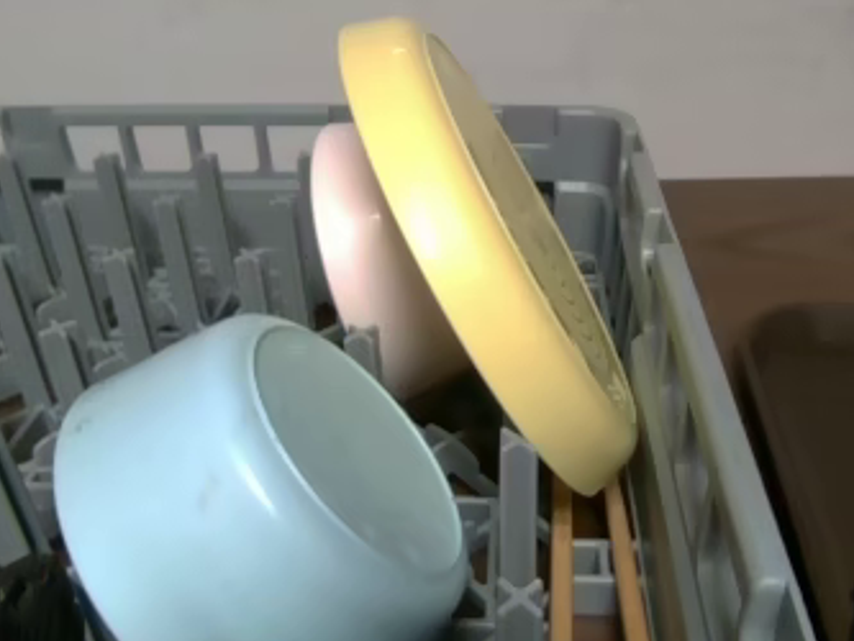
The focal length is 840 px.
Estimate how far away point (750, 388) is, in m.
0.383
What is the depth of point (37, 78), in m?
0.578
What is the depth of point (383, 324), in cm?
30.0
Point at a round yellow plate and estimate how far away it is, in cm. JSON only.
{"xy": [465, 203], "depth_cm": 23.5}
